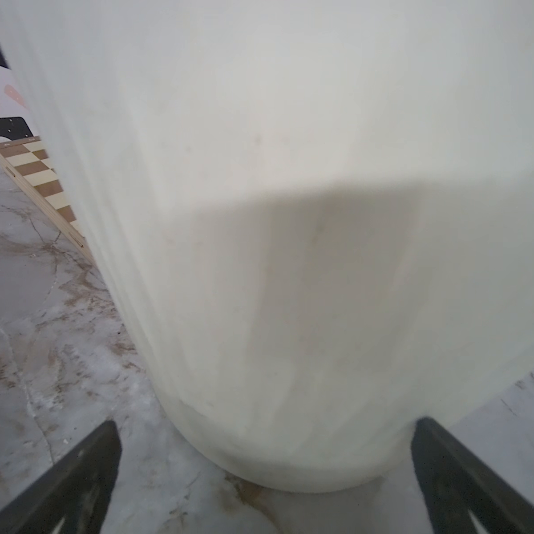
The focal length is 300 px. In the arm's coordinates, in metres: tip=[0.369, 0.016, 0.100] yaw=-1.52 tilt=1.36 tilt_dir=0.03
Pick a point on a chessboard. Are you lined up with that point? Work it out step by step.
Chessboard: pixel (22, 154)
Going straight down, the gripper lands at: (271, 435)
Gap right in the picture ≈ -0.271 m
Gap up in the picture ≈ 0.281 m
Picture right, in the arm's axes = (cos(yaw), sin(yaw)) = (cos(-1.52), sin(-1.52)) = (0.051, -0.999)
Picture up, in the arm's axes = (-sin(yaw), cos(yaw)) = (0.999, 0.051)
Move = gap right × picture right + gap up × picture up = -0.271 × (0.051, -0.999) + 0.281 × (0.999, 0.051) = (0.267, 0.285) m
New position = tip + move = (0.369, 0.016) + (0.267, 0.285) = (0.636, 0.301) m
Length of the move = √(0.267² + 0.285²) = 0.391 m
Lined up (within 0.02 m)? 0.391 ≥ 0.02, so no
